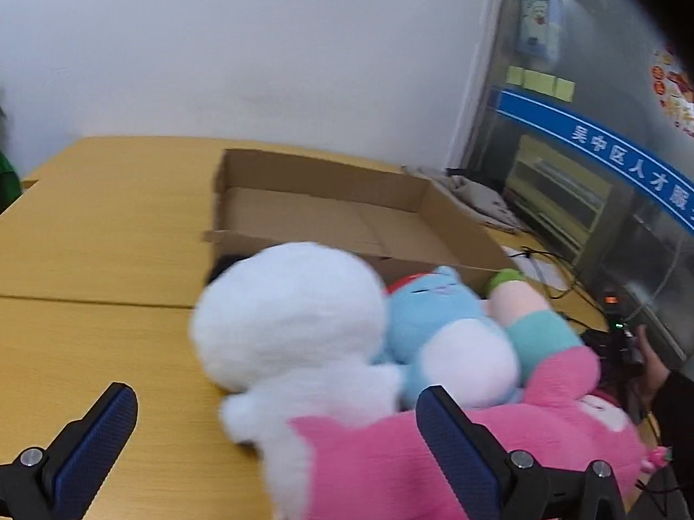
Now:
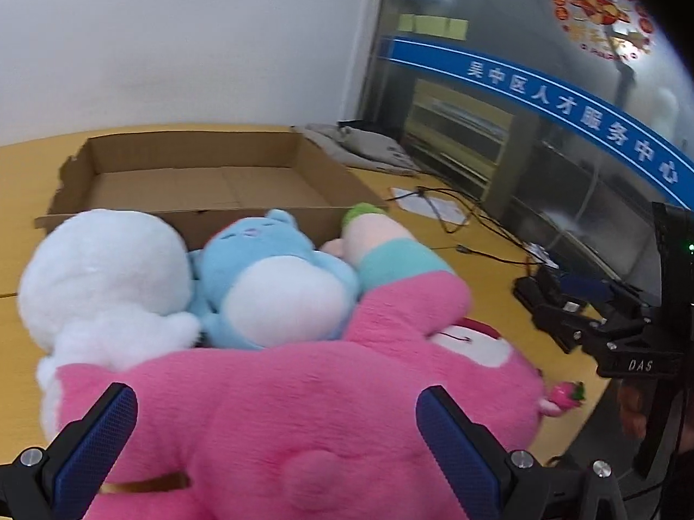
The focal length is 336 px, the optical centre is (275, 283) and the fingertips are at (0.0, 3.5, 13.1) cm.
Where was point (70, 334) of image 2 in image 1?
[295, 381]
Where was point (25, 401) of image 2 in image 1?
[176, 433]
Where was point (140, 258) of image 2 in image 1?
[366, 306]
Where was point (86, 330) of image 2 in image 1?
[317, 380]
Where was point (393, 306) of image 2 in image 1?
[563, 377]
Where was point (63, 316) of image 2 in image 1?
[285, 360]
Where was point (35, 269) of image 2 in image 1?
[239, 298]
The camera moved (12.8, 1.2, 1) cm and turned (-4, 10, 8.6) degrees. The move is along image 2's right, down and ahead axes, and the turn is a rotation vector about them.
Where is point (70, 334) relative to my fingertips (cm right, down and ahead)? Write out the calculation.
In image 1: (295, 381)
Lens distortion: too large to triangulate
Depth ≈ 20.8 cm
Right of the camera ≈ -14.8 cm
Down from the camera ≈ 3.7 cm
Offset = (right, down, depth) - fingertips = (-14.8, 3.7, 20.8) - (0.0, 3.5, 13.1) = (-14.8, 0.2, 7.7) cm
Is that point where the fingertips would close? no
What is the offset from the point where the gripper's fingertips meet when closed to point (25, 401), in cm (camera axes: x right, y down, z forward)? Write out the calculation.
In image 1: (176, 433)
Lens distortion: too large to triangulate
Depth ≈ 22.4 cm
Right of the camera ≈ -22.3 cm
Down from the camera ≈ 10.5 cm
Offset = (right, down, depth) - fingertips = (-22.3, 10.5, 22.4) - (0.0, 3.5, 13.1) = (-22.3, 7.0, 9.3) cm
Is that point where the fingertips would close? no
